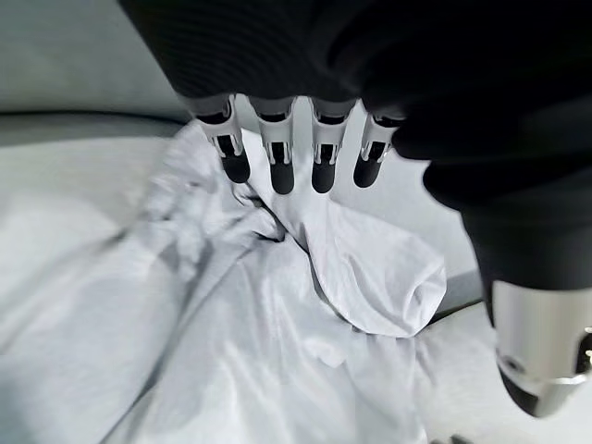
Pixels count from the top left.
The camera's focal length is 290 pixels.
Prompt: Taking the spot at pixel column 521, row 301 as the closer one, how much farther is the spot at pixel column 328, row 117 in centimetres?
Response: 6.1 centimeters

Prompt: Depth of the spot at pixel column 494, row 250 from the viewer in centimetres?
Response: 6.5 centimeters

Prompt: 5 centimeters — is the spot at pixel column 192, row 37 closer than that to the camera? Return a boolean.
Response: false

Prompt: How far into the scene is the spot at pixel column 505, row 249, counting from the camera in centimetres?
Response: 6.3 centimeters

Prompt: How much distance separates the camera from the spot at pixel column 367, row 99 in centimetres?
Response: 6.1 centimeters

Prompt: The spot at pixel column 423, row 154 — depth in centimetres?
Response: 6.1 centimeters

